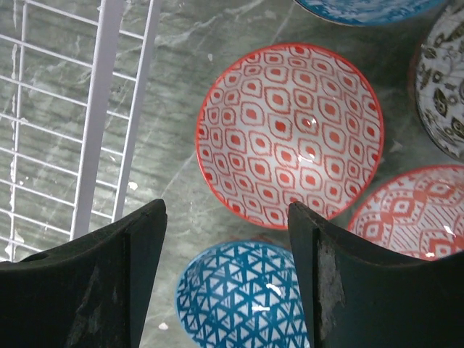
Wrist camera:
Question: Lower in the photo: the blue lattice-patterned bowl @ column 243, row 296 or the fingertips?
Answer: the blue lattice-patterned bowl @ column 243, row 296

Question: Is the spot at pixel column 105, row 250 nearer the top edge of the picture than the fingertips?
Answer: no

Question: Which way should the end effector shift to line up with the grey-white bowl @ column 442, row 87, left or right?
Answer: right

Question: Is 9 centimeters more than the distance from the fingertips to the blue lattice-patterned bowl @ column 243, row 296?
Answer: no

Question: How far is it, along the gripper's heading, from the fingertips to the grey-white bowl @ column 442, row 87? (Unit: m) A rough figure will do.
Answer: 0.10 meters

